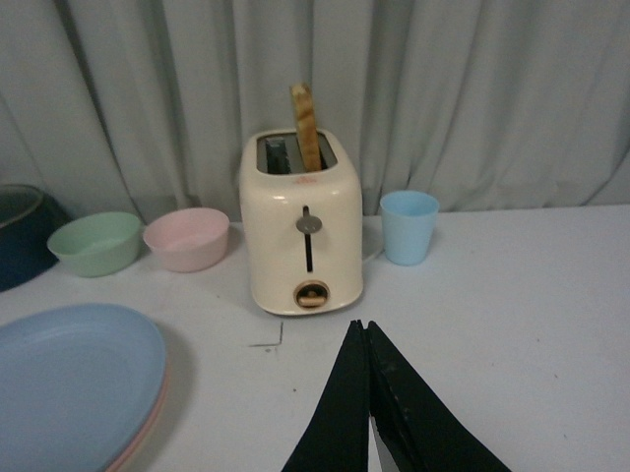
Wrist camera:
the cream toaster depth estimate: 0.359 m.
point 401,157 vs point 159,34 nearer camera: Point 159,34.
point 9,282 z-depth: 0.518 m.
